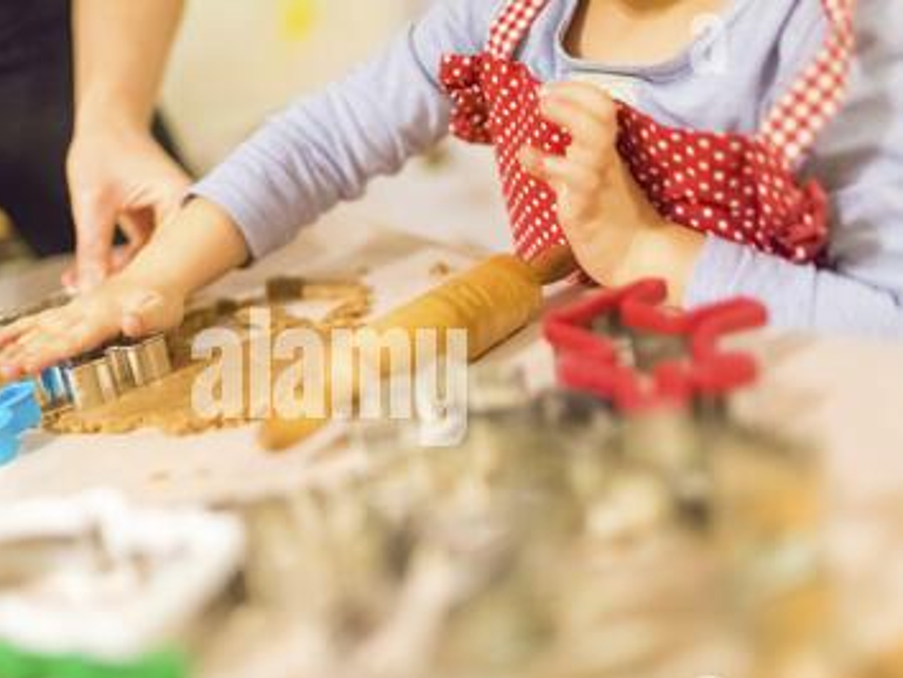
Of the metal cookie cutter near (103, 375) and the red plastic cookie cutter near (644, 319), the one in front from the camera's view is the red plastic cookie cutter.
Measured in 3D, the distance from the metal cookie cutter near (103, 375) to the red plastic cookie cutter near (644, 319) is 27.0 centimeters.
